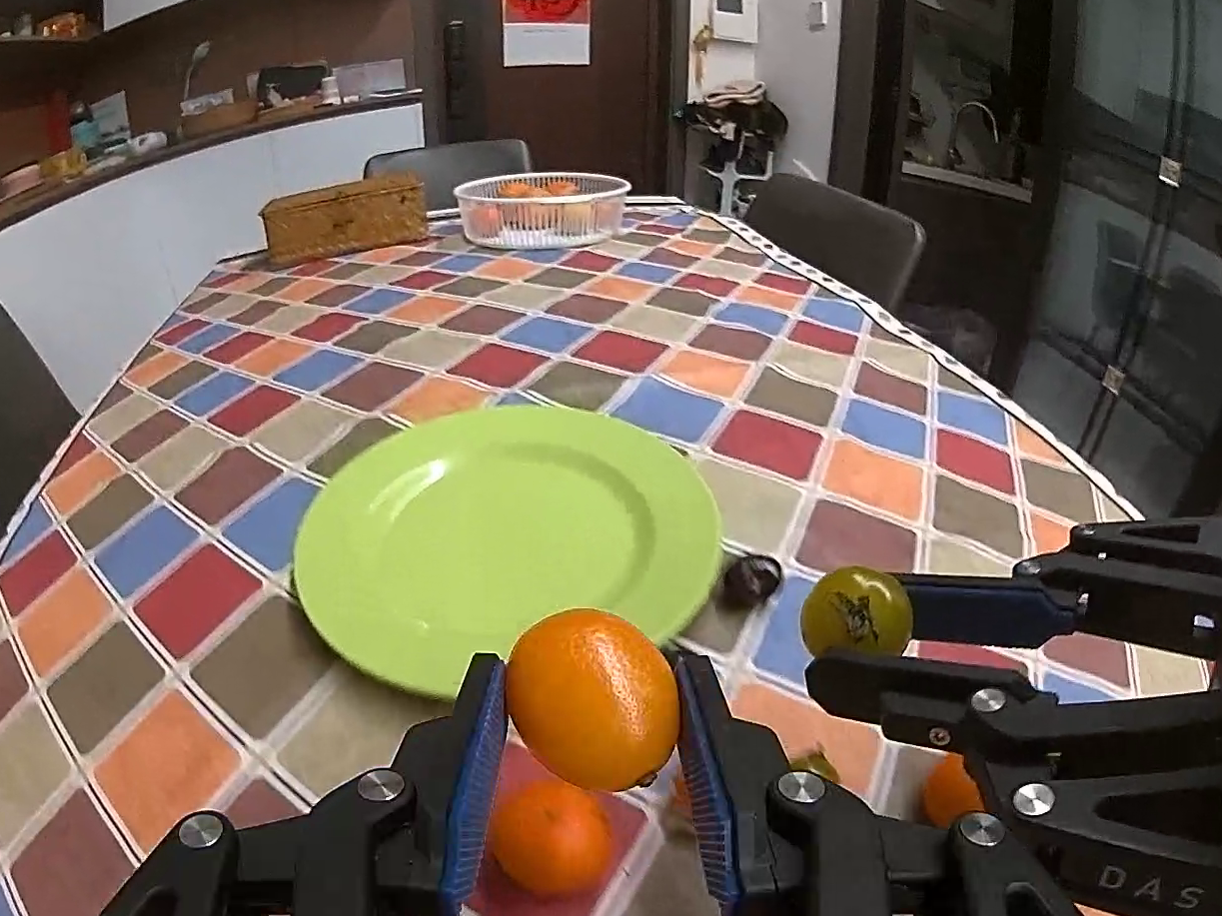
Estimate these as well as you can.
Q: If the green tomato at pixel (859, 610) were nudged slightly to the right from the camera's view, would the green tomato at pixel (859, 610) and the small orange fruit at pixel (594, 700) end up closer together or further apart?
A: further apart
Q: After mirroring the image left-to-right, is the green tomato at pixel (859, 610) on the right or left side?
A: left
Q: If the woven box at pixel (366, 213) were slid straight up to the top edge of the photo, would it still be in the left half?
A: yes
